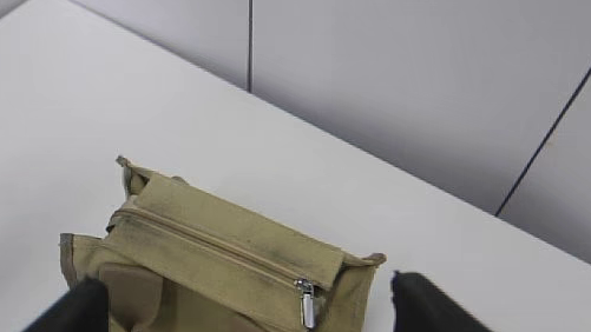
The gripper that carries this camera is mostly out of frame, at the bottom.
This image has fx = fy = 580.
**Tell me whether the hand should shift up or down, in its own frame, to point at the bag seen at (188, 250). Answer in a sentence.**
Go down.

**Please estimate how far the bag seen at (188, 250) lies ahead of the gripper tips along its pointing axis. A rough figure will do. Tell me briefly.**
30 centimeters or so.

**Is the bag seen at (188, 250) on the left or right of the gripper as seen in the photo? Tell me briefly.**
Left, as far as I can tell.

